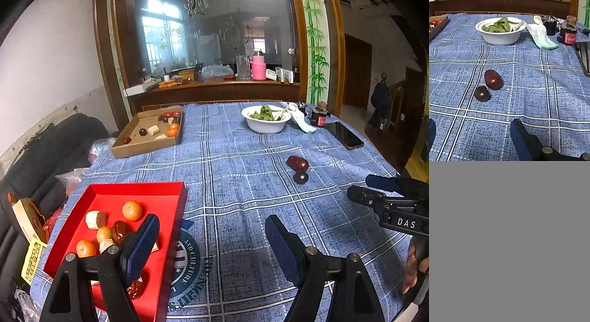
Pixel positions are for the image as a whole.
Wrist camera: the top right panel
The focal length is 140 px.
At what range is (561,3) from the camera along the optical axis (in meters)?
0.680

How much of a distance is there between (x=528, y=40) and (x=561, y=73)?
17.4 cm

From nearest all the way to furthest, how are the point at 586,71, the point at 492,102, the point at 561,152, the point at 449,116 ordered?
the point at 561,152, the point at 449,116, the point at 492,102, the point at 586,71

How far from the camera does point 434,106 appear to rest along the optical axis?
234 millimetres

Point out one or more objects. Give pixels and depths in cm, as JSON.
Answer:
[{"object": "tablecloth", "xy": [556, 103], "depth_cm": 24.7}]

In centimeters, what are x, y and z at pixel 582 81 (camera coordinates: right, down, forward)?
(16.5, 0.1, 29.2)

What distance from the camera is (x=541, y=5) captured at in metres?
0.720

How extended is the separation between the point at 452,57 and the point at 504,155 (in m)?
0.285

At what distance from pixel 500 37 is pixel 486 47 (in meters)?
0.045

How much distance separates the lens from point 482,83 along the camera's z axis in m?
0.285

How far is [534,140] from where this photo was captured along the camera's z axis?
8.6cm

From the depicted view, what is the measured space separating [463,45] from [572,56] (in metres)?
0.319

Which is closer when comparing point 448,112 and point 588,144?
point 588,144

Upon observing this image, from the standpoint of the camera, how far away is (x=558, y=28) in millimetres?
478

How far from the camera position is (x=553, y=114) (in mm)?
227

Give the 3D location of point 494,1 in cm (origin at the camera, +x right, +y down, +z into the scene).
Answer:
(-6.3, -47.4, 77.6)

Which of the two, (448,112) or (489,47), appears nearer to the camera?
(448,112)

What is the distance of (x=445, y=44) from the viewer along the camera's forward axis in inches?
16.82
